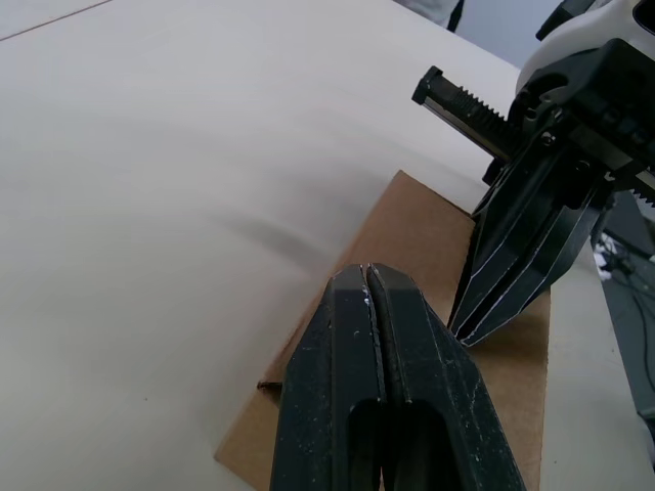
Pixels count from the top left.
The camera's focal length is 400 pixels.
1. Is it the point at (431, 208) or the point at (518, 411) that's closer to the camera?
point at (518, 411)
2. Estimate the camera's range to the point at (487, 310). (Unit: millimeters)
111
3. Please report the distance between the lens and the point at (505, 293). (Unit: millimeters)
112
